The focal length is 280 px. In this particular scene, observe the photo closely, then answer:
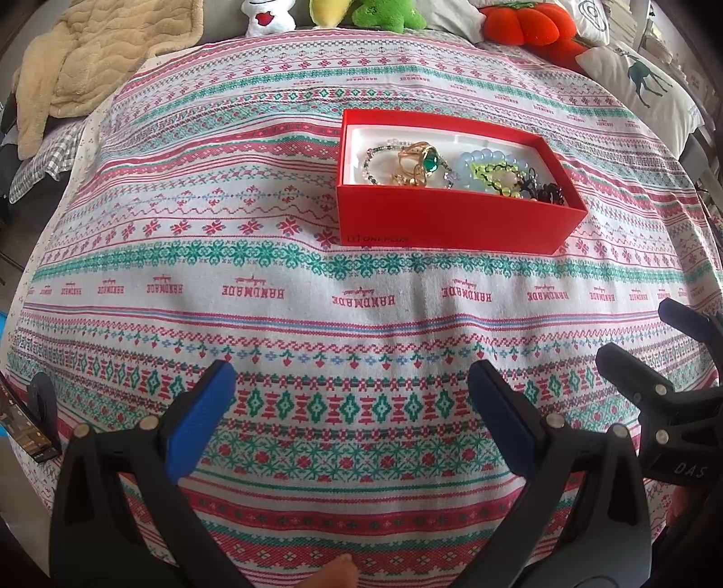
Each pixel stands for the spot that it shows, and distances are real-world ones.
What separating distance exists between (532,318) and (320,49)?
1.432 ft

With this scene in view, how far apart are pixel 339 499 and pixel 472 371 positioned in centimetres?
9.0

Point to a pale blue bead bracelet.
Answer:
(475, 158)

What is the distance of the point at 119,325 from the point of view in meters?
0.154

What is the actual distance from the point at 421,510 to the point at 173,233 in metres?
0.236

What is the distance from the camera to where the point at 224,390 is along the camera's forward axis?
0.095 m

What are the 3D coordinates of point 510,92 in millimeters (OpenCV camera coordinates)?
(239, -288, 288)

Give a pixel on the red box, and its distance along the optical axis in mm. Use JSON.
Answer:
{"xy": [452, 222], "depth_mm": 162}

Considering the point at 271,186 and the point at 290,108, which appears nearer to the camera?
the point at 271,186

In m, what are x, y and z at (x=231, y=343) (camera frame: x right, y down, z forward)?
(-0.071, 0.035, 0.153)

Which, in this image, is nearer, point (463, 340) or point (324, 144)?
point (463, 340)

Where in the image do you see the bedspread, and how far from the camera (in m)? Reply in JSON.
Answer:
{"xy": [253, 253], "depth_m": 0.168}

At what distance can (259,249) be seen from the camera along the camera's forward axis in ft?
0.556

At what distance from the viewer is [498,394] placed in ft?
0.262

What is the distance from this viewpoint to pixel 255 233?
0.177 meters

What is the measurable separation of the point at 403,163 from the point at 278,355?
14.8 centimetres

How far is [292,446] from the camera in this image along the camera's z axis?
0.126 meters

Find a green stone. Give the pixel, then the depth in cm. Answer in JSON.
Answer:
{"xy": [429, 161], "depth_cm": 16.4}

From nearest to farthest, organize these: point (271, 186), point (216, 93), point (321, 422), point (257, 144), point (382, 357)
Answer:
point (321, 422)
point (382, 357)
point (271, 186)
point (257, 144)
point (216, 93)

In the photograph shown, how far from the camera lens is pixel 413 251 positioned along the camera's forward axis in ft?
0.605

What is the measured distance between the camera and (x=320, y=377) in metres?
0.148
